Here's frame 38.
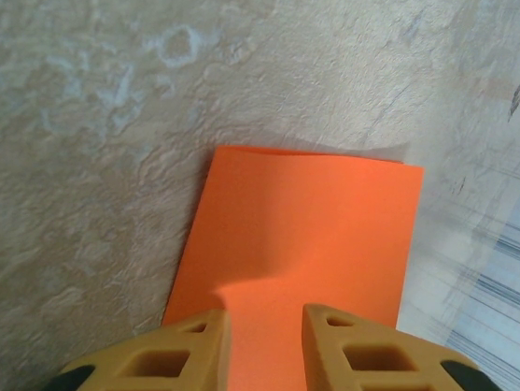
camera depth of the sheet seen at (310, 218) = 10 cm
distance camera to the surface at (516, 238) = 56 cm
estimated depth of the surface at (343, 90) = 9 cm
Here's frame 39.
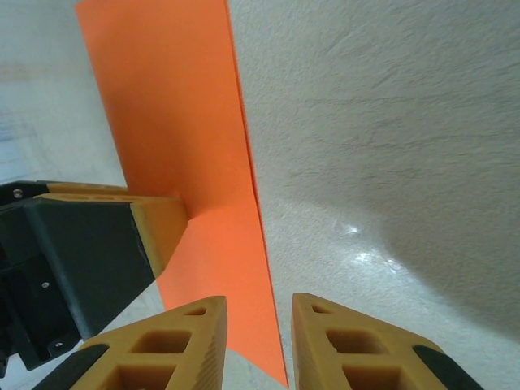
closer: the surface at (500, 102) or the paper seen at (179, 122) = the surface at (500, 102)
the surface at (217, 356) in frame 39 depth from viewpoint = 8 cm
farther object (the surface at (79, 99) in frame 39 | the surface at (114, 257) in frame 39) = the surface at (79, 99) in frame 39
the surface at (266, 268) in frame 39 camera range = 14 cm
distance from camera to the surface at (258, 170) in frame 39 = 13 cm
